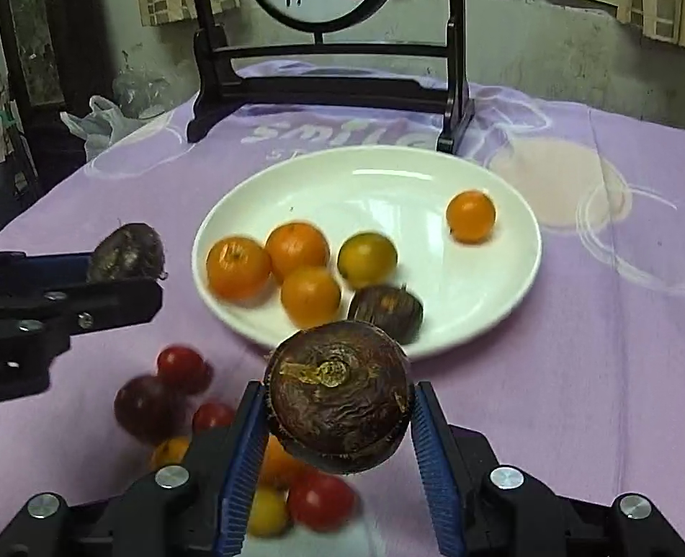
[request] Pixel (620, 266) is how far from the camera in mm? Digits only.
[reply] 296
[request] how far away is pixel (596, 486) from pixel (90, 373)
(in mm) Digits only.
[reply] 331
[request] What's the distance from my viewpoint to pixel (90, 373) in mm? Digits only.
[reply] 278
